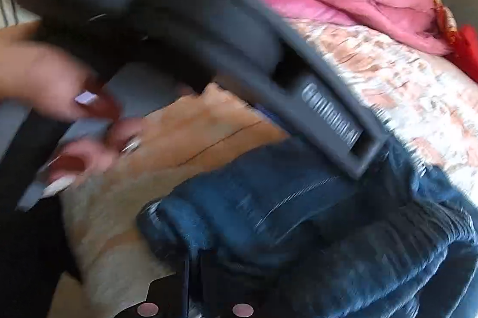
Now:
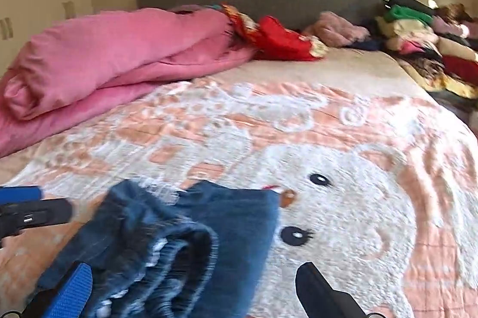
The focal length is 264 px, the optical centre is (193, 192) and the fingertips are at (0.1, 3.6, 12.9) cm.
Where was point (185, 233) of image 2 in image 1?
[463, 243]
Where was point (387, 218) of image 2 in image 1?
out of view
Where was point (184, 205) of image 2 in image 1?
[429, 189]
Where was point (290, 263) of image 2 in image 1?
out of view
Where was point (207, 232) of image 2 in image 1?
[477, 254]
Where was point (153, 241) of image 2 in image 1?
[443, 239]
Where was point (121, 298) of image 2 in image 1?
[356, 314]
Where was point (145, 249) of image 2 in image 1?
[423, 244]
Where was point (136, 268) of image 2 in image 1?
[401, 270]
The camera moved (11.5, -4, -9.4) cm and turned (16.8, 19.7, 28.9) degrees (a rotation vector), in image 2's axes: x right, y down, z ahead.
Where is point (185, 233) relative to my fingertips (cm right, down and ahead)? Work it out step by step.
Same point in image 1: (463, 243)
Lens distortion: too large to triangulate
Depth ≈ 21.3 cm
Right of the camera = (x − centre x) × depth / focal length = (185 − 193) × 21.3 / 264 = -0.6 cm
Down from the camera = (y − centre y) × depth / focal length = (233 − 192) × 21.3 / 264 = 3.3 cm
Offset = (right, down, depth) − fingertips = (-0.6, 3.3, 21.3) − (0.1, 3.6, 12.9) = (-0.7, -0.3, 8.4) cm
Between the fingers? no
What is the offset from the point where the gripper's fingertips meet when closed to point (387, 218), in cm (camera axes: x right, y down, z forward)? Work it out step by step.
Same point in image 1: out of view, so can't triangulate
Depth ≈ 23.4 cm
Right of the camera ≈ 21.5 cm
Down from the camera ≈ 2.8 cm
Offset = (right, down, depth) − fingertips = (21.5, 2.8, 23.4) − (0.1, 3.6, 12.9) = (21.4, -0.8, 10.5) cm
Between the fingers? no
